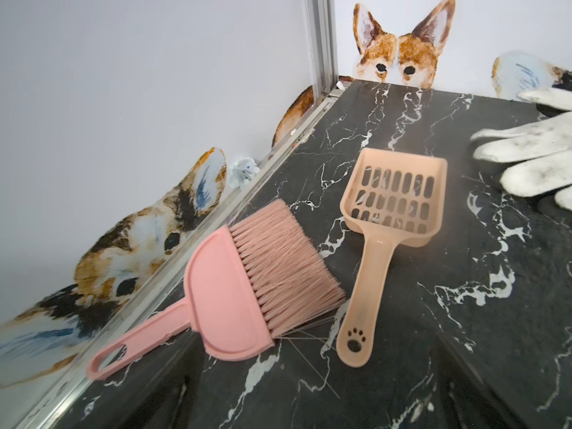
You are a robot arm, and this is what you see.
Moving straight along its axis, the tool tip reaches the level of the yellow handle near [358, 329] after 5 centimeters.
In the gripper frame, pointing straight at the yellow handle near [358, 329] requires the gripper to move down.
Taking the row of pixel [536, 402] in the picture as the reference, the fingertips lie above it.
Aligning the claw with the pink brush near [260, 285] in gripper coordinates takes 5 centimeters to the left and 5 centimeters down.
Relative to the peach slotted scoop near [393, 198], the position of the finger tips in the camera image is lower.
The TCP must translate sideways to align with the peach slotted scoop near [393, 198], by 7 centimeters to the right.
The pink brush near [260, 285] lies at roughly 20 centimeters from the camera.
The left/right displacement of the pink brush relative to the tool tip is 5 centimeters to the left.
